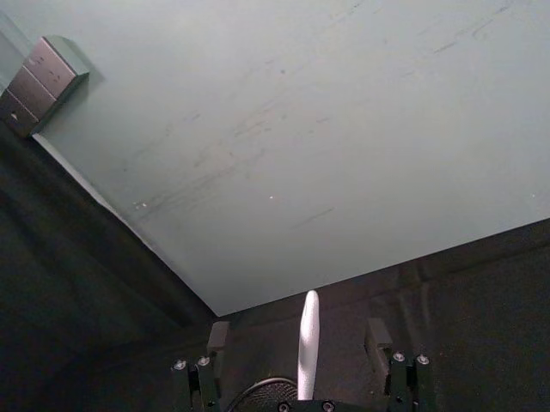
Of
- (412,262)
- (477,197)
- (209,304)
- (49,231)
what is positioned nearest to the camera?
(412,262)

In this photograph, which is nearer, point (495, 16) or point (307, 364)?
point (307, 364)

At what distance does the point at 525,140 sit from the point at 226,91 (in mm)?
546

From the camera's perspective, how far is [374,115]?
24.35 inches

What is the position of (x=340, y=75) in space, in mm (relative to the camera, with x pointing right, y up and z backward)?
(117, 231, -596)

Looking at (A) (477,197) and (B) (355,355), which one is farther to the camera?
(A) (477,197)

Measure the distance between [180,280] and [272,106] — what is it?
0.59 meters

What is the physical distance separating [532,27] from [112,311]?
1063mm

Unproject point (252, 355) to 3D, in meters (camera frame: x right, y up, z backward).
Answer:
(-0.029, -0.195, -0.440)

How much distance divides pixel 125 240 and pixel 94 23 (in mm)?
514

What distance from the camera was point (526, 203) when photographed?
642mm

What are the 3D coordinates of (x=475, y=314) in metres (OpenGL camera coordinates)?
(0.183, -0.099, -0.305)

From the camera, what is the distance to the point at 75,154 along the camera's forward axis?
842 mm

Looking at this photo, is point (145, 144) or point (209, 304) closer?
point (145, 144)

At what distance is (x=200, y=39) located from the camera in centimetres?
61.7

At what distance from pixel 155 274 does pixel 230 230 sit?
0.27 metres

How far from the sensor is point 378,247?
77.7 centimetres

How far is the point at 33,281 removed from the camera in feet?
2.64

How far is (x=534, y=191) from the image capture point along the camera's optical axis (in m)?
0.63

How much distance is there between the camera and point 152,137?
758 mm

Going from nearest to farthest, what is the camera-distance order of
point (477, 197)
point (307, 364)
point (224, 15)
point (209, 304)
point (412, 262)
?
point (307, 364)
point (412, 262)
point (224, 15)
point (477, 197)
point (209, 304)

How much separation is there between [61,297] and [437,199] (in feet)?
2.98

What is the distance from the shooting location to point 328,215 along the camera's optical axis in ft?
2.50
